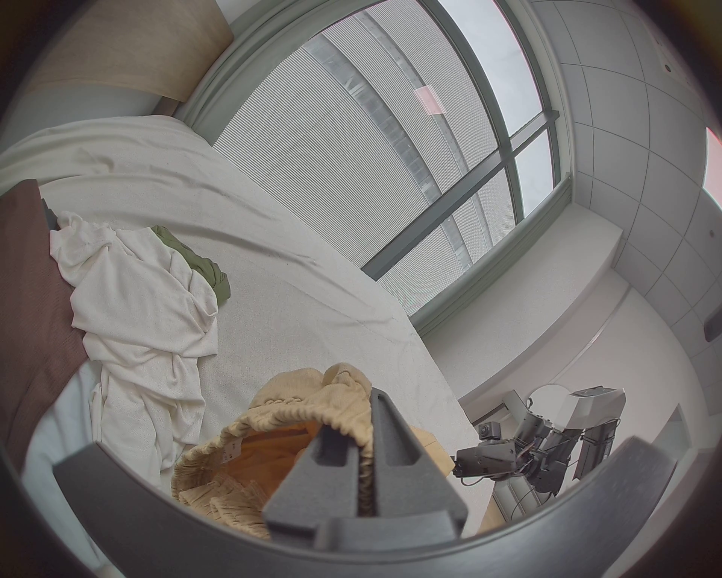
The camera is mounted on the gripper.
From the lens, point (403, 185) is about 1.2m away.
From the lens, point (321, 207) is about 1.1m away.
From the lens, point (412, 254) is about 1.5m away.
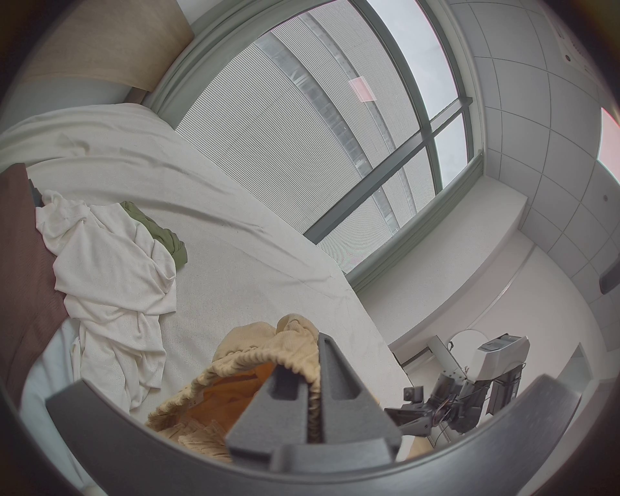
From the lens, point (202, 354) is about 0.2m away.
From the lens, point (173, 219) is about 0.3m away.
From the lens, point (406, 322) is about 1.6m away.
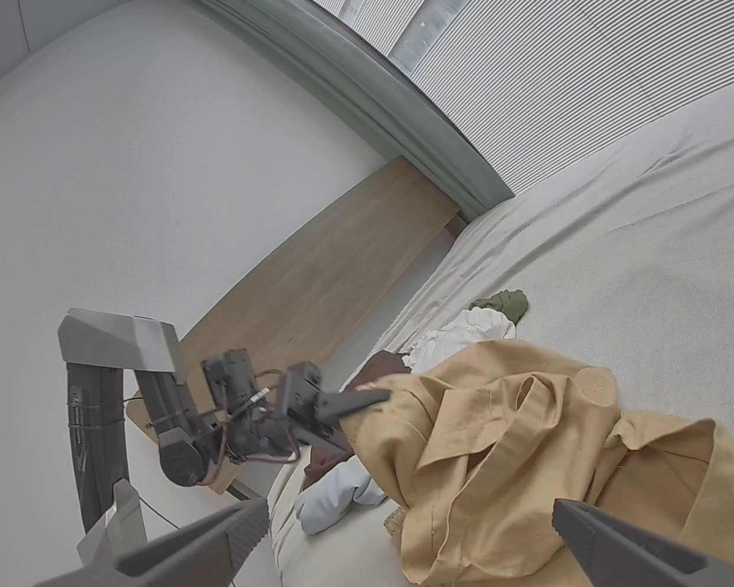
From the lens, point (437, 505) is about 0.2m away.
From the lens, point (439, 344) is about 0.5m away.
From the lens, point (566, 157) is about 1.0m away.
